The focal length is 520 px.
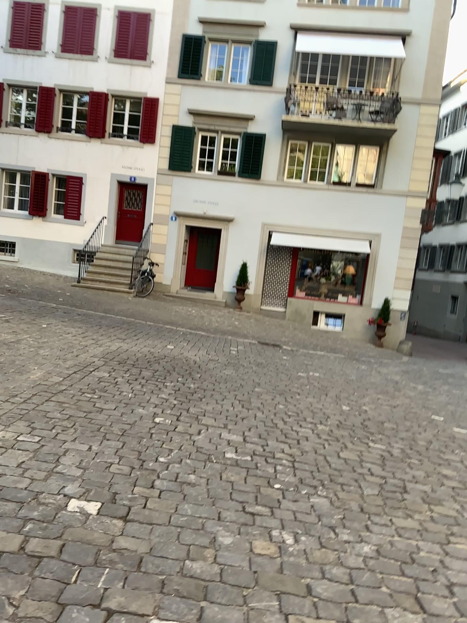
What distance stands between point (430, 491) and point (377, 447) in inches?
32.8

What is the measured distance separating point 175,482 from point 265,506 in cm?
54

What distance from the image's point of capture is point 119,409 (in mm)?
4254

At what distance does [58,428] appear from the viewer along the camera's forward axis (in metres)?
3.58

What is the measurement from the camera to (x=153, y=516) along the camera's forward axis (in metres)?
2.57

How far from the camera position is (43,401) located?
414 cm

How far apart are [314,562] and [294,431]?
6.70ft

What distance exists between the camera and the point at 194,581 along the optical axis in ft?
6.88

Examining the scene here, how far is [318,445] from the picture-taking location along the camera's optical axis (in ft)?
13.6

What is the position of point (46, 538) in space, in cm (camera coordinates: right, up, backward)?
(-81, -101, -224)

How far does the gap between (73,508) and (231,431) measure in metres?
1.80

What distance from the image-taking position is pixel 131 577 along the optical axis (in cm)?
207

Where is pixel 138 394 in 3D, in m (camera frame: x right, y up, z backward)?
(-0.87, -0.83, -4.78)

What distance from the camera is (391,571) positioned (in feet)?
7.97

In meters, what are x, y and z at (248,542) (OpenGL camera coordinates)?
(0.07, -1.13, -2.45)

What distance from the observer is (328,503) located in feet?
10.0
